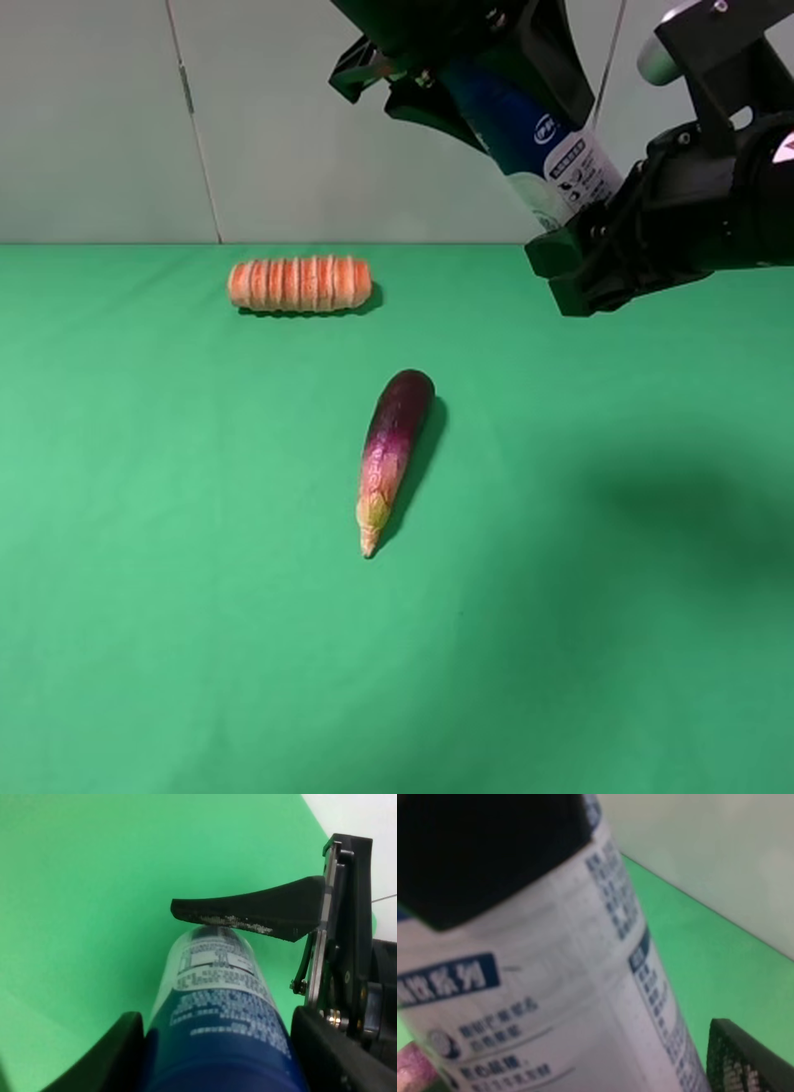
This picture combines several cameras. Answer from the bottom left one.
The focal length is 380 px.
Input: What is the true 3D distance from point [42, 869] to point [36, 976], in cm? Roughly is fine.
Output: Close to 10 cm.
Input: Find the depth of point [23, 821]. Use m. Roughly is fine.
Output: 0.34 m or so.
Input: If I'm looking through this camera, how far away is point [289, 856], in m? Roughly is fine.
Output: Its depth is about 0.51 m.
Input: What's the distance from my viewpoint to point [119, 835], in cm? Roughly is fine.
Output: Looks like 39 cm.
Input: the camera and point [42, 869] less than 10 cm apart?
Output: No
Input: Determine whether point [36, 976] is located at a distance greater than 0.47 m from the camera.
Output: No
